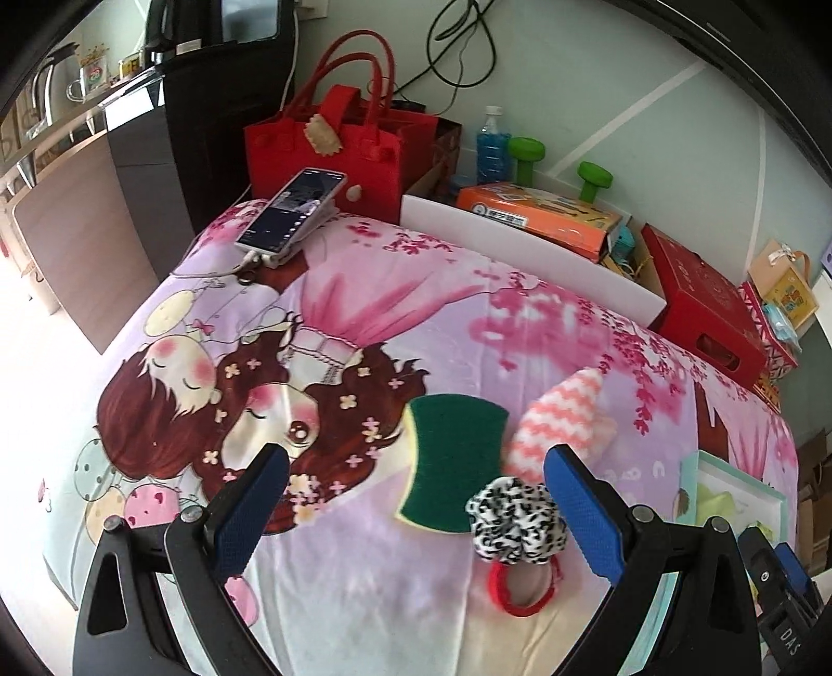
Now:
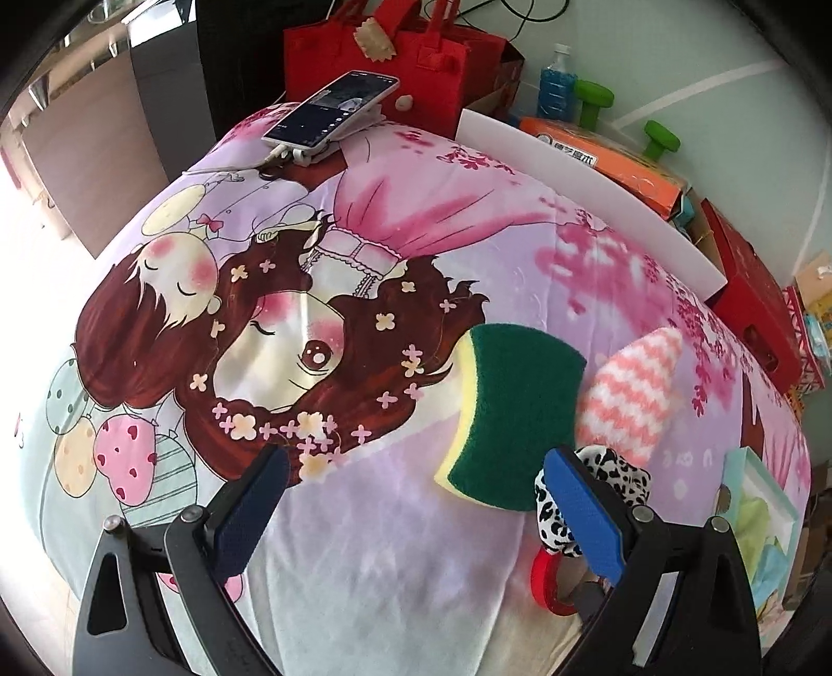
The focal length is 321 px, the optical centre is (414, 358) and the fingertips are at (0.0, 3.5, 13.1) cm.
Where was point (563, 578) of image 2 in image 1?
[516, 586]
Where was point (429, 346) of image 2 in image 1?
[383, 416]
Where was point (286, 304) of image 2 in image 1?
[272, 394]
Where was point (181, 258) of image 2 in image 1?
[183, 358]
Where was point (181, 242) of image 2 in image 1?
[181, 344]
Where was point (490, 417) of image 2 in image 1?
[430, 466]
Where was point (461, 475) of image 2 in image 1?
[414, 511]
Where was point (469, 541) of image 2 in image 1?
[428, 561]
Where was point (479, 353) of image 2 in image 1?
[417, 420]
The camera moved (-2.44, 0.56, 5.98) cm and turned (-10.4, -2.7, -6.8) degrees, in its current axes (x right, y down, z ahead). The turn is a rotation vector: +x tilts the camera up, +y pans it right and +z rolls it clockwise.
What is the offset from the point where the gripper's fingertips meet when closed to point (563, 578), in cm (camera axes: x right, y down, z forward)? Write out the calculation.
Same point in image 1: (516, 586)
Lens distortion: too large to triangulate
Depth by eye ≈ 14.6 cm
Right of the camera ≈ 9.2 cm
Down from the camera ≈ 13.5 cm
From the fingertips = (right, down, depth) - fingertips = (9.2, 13.5, 14.6) - (0.0, 3.5, 13.1) = (9.2, 10.0, 1.5) cm
Between the fingers? no
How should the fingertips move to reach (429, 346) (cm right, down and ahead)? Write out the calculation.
Same point in image 1: (383, 416)
Lens distortion: small
Without the rotation = (383, 416) rotated by (10.4, 2.7, 6.8) degrees = (395, 354)
Shift in x = 395 - 429 = -34 px
Pixels from centre = 395 - 414 = -19 px
Depth = (focal length × move right - pixels from centre × move ahead) / shift = (321 × (-2.44) - (-19) × 5.98) / (-34) = (-783.24 - (-113.62)) / (-34) = -669.62 / (-34) = 19.7 cm
Right of the camera = (x - centre x) × depth / focal length = (429 - 414) × 19.7 / 321 = 0.9 cm
Down from the camera = (y - centre y) × depth / focal length = (346 - 358) × 19.7 / 321 = -0.7 cm
From the fingertips = (right, down, depth) - fingertips = (0.9, -0.7, 19.7) - (0.0, 3.5, 13.1) = (0.9, -4.2, 6.6) cm
Between the fingers? no
